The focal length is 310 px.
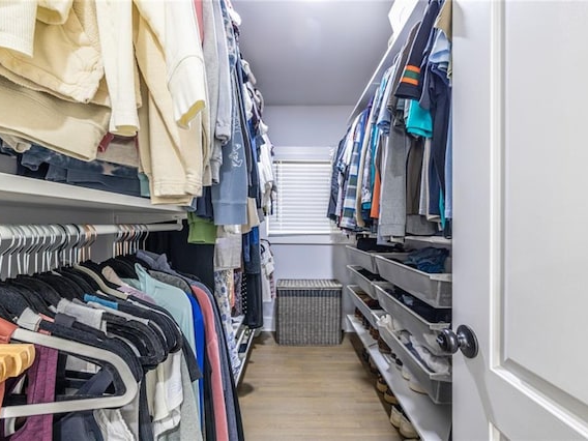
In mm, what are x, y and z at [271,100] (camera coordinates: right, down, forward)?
(-224, -1187, 3084)

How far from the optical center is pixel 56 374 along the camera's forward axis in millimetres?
535

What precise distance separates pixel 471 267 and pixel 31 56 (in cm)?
88

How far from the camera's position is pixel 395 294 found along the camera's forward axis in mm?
1532

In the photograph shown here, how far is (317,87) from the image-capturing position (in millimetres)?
2780

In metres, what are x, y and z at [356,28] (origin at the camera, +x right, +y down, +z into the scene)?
(0.39, -1.21, 1.97)

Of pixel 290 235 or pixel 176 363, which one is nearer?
pixel 176 363

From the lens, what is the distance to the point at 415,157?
114 centimetres

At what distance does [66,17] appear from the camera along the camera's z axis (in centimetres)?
48

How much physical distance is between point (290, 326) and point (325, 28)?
2349 millimetres

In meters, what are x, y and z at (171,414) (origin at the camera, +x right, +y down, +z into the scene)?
(-0.29, 0.45, 0.72)

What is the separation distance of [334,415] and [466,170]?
163cm

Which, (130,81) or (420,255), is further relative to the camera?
(420,255)

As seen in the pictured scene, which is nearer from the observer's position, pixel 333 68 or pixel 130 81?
pixel 130 81

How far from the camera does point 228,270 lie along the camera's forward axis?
1703 mm

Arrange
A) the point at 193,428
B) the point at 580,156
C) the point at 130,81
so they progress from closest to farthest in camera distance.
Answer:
the point at 580,156
the point at 130,81
the point at 193,428

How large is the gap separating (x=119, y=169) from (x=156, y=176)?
0.69 feet

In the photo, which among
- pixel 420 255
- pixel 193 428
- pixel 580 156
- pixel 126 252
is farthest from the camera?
pixel 420 255

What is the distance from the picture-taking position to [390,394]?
1.80m

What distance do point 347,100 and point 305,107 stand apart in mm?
427

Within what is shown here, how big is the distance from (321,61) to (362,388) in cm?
234

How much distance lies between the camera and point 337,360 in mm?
2514

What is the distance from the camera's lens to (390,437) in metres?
1.60
